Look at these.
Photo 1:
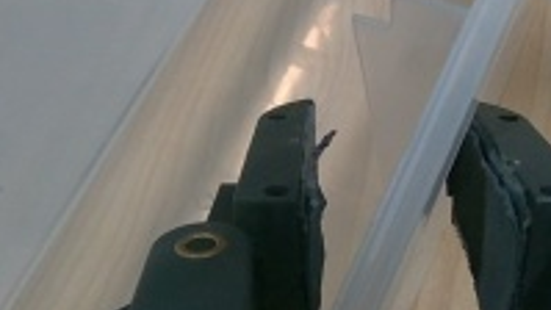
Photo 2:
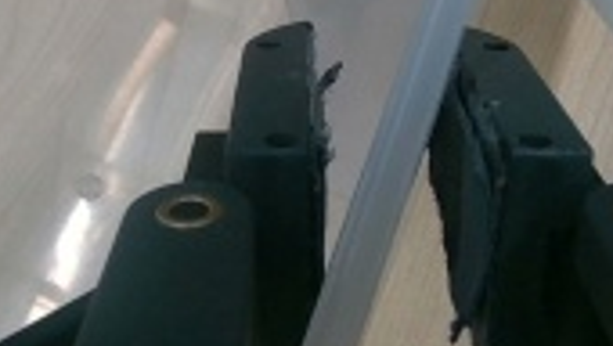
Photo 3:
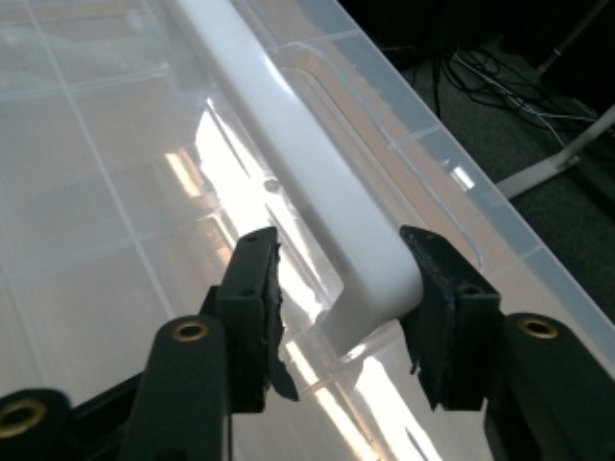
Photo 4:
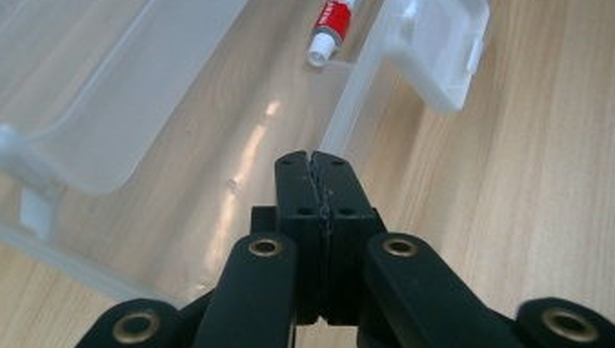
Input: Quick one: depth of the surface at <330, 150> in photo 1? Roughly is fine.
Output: Maybe 7 inches.
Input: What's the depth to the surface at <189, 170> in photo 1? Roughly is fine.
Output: Estimated at 8 inches.
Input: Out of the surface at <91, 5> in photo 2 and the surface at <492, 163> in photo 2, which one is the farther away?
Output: Probably the surface at <91, 5> in photo 2.
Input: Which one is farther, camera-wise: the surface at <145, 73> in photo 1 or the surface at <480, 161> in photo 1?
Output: My answer is the surface at <145, 73> in photo 1.
